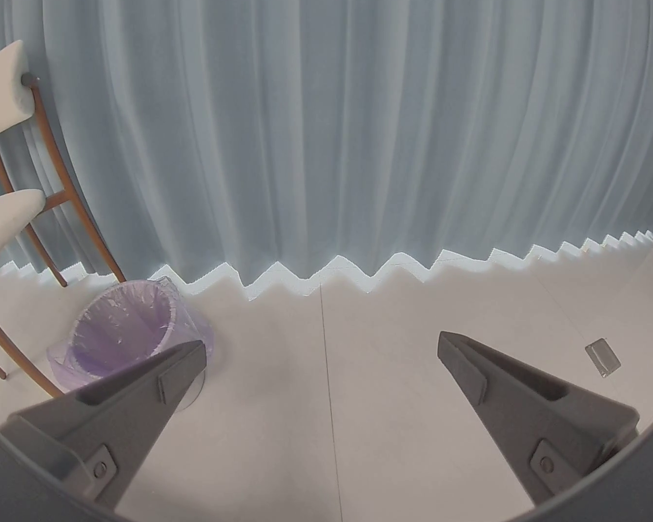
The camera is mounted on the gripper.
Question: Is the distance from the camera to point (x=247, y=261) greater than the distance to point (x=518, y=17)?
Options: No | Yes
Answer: Yes

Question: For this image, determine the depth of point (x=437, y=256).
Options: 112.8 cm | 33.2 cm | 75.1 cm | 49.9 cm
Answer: 75.1 cm

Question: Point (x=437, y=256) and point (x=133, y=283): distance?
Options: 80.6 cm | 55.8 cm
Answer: 80.6 cm

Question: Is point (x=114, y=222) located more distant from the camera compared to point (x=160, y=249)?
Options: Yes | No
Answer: No

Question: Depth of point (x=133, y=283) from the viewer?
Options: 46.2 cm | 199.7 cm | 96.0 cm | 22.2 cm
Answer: 46.2 cm

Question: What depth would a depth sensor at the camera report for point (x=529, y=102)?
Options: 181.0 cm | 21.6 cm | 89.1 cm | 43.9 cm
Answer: 43.9 cm

